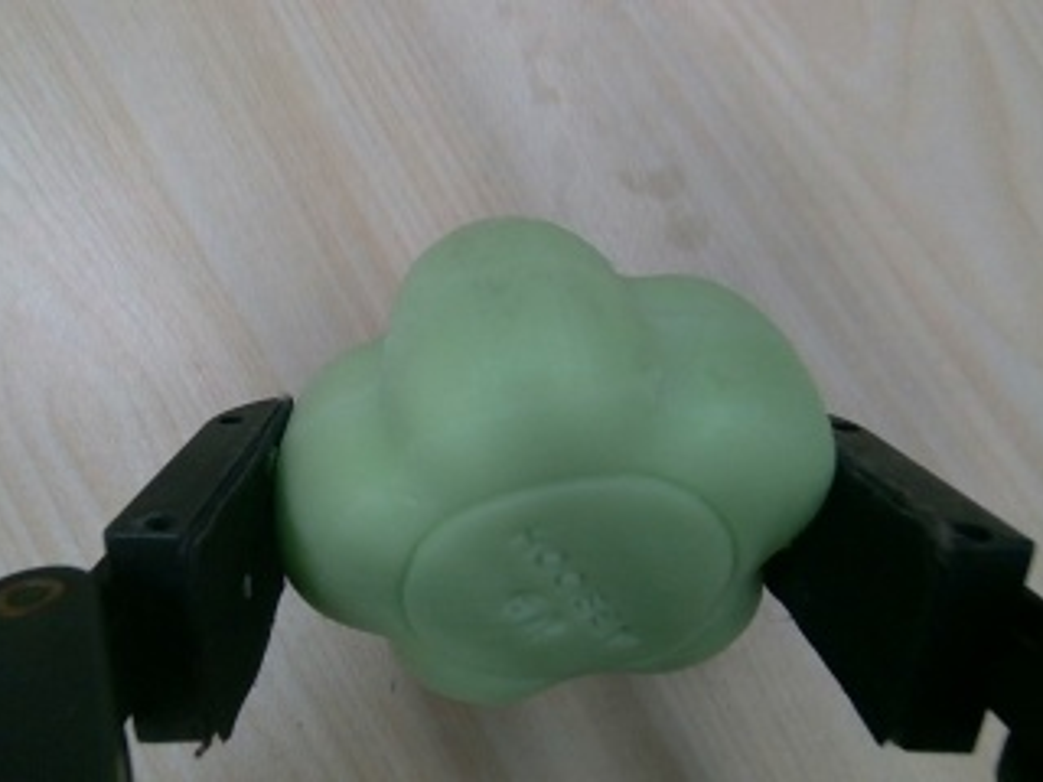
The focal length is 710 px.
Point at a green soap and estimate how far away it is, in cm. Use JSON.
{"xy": [558, 454], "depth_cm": 6.5}
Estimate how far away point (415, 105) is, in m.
0.133
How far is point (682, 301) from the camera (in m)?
0.077
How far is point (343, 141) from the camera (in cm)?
13.2
